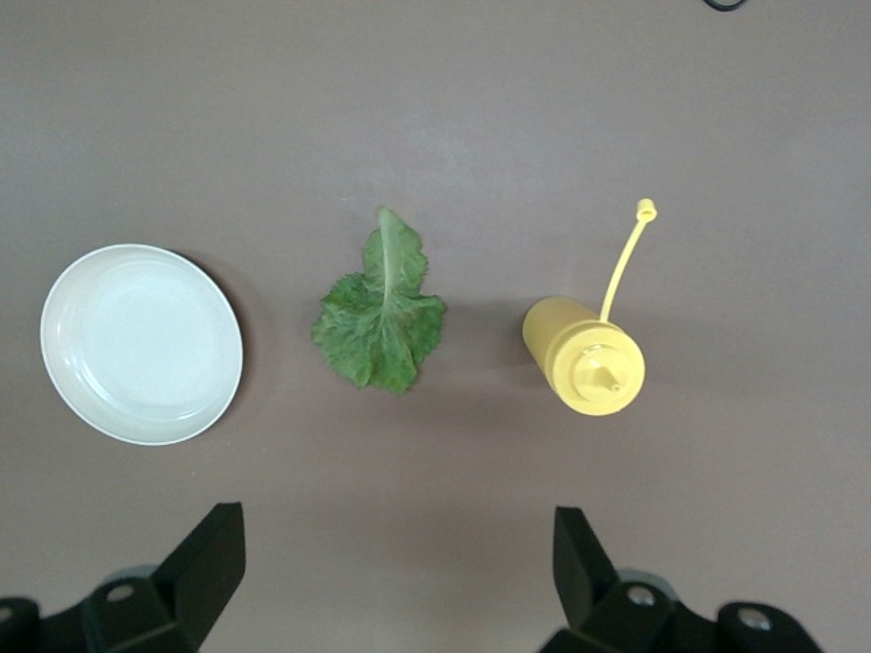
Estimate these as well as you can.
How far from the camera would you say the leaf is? about 50.1 cm
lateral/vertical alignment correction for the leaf left: 4.5 cm, up: 1.9 cm
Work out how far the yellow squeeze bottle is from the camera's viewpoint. about 34.2 cm
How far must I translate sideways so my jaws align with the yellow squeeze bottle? right: 11.2 cm
